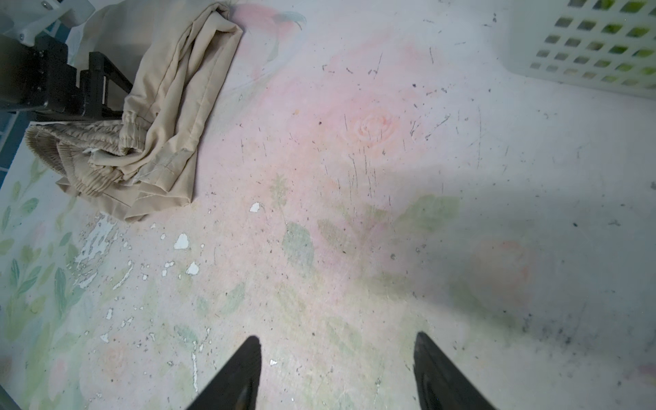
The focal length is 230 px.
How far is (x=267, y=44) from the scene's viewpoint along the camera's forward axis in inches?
11.25

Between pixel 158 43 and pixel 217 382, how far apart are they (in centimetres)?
36.9

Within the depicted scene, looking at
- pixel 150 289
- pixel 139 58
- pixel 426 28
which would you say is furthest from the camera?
pixel 139 58

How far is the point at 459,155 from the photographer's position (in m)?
0.191

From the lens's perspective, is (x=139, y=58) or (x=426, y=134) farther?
(x=139, y=58)

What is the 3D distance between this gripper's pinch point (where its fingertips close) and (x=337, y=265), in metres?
0.110

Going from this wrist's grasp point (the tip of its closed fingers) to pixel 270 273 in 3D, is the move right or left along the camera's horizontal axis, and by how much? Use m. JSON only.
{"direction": "left", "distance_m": 0.059}

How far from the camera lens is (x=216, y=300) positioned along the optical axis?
0.768ft

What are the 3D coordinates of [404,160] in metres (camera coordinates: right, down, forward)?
(0.063, -0.044, 0.204)

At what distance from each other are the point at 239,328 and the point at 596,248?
284mm

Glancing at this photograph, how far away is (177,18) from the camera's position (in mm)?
288

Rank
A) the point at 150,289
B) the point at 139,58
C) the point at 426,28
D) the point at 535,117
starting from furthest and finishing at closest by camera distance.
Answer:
the point at 139,58 > the point at 150,289 > the point at 426,28 > the point at 535,117

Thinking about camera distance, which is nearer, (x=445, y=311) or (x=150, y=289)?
(x=445, y=311)

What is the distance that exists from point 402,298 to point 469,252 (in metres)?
0.060

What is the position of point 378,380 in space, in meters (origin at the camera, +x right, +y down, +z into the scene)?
(0.034, 0.119, 0.176)

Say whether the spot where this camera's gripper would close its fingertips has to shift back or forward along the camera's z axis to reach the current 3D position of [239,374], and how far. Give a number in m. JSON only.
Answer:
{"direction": "back", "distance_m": 0.022}

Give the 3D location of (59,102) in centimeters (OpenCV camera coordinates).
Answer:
(-26.0, -9.9, 22.0)

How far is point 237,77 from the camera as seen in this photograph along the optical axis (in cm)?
29.0

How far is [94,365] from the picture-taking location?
10.54 inches

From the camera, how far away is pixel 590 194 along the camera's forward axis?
159 millimetres

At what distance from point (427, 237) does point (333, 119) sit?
141 mm

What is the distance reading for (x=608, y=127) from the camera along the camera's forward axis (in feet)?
0.538

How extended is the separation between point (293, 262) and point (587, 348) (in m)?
0.212

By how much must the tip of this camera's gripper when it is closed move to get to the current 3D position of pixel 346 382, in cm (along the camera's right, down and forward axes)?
(1.1, 7.5, 8.8)

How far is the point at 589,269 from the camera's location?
0.497 ft

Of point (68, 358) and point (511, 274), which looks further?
point (68, 358)

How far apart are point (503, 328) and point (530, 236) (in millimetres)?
64
